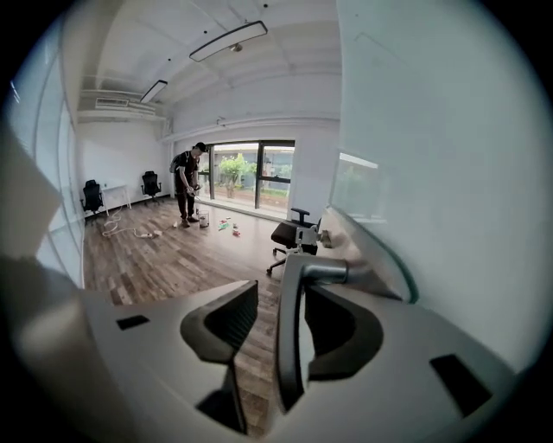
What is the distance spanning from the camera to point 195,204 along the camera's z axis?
3561 mm

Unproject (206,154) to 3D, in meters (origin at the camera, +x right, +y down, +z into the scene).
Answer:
(-2.242, -2.012, 3.566)

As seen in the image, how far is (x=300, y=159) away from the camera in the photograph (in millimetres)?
2434

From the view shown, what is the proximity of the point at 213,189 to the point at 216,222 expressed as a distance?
1.798 m

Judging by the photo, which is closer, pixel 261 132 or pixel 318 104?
pixel 318 104

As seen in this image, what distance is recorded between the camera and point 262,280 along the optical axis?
134.6 cm

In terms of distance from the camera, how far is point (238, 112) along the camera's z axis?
2.386m

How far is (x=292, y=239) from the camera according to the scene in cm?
129.1

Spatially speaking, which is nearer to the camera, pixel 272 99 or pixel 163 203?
pixel 272 99

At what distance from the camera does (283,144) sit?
8.577 feet

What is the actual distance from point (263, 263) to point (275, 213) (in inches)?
69.71

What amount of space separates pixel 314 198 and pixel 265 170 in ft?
4.522

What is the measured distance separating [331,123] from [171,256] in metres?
3.209

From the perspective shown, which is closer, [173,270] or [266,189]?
[173,270]

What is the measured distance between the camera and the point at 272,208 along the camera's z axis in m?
3.304

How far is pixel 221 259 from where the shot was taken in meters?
1.592

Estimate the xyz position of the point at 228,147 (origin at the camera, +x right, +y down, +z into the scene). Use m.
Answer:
(-1.351, -1.963, 3.230)

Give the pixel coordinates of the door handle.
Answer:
[294, 330]
